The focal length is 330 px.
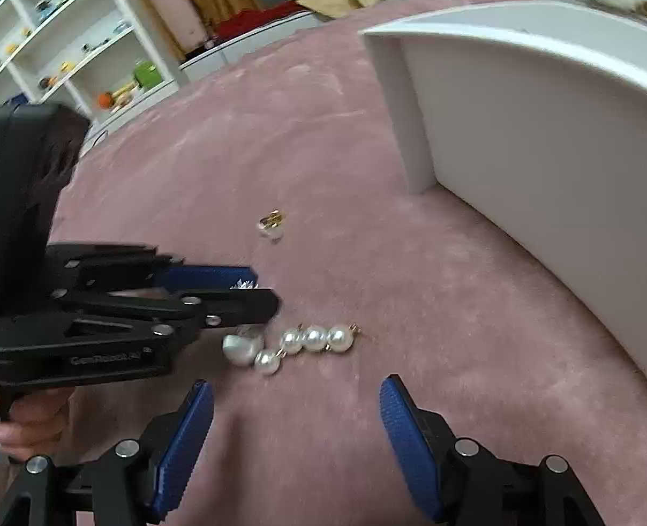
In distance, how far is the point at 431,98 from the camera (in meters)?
0.132

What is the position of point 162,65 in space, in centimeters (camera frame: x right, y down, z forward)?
(-61.0, -80.6, 101.8)

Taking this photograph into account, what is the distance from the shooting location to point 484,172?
5.26 inches

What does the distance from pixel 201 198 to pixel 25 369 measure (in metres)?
0.208

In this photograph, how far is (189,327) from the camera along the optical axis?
119 mm

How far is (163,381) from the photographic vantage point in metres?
0.157

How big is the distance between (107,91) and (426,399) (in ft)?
5.128

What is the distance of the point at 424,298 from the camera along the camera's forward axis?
138 millimetres

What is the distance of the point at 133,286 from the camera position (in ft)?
0.533

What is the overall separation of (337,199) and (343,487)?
157 millimetres

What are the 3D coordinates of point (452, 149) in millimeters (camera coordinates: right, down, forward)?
(64, -57, 148)

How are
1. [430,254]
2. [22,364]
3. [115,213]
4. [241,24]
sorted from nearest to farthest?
1. [22,364]
2. [430,254]
3. [115,213]
4. [241,24]

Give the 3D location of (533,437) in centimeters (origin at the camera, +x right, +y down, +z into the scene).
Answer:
(7.2, 5.5, 8.1)

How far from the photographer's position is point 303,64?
0.382 metres

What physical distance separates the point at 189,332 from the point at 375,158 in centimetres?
16.3

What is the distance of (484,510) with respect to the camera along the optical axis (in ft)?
0.149

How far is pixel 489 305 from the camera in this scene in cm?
12.5

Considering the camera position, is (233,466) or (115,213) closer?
(233,466)

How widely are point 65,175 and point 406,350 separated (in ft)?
0.573

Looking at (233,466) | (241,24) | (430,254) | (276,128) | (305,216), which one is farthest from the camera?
(241,24)

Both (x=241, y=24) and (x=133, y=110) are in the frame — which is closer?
(x=133, y=110)

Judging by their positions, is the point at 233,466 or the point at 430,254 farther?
the point at 430,254

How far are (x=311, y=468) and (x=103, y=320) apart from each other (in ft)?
0.309
